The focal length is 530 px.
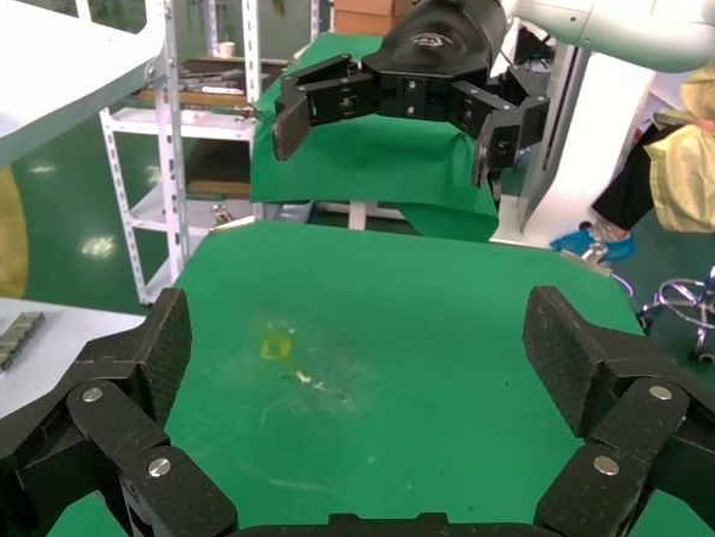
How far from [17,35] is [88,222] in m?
1.885

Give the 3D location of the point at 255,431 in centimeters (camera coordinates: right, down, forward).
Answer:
(-9.5, 15.1, 48.3)

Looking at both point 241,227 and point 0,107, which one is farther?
point 241,227

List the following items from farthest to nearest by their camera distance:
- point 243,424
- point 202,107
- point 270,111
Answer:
point 202,107 > point 270,111 > point 243,424

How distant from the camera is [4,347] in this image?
66.0 cm

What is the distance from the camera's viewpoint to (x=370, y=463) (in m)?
0.470

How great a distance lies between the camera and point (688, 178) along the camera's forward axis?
5.282ft

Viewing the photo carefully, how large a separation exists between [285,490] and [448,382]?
0.211 meters

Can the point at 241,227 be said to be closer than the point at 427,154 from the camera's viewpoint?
Yes

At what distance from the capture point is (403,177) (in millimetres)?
1304

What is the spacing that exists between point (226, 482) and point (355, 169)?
0.965 m

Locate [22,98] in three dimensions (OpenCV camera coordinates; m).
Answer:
(-0.274, -0.139, 0.410)

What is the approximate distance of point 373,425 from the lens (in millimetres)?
505

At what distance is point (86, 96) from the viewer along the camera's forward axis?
42.0 cm

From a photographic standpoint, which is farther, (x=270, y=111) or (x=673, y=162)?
(x=673, y=162)

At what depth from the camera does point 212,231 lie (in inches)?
30.56

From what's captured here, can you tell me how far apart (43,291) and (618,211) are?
1943 millimetres

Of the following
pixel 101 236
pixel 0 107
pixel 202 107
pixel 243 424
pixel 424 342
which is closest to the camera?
pixel 0 107

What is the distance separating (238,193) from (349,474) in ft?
4.750

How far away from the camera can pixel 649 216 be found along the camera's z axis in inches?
112.48

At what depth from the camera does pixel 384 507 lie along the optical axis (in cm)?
43.5

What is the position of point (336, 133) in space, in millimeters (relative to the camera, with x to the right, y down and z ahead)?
(-53, -319, 1249)

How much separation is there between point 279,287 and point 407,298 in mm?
165
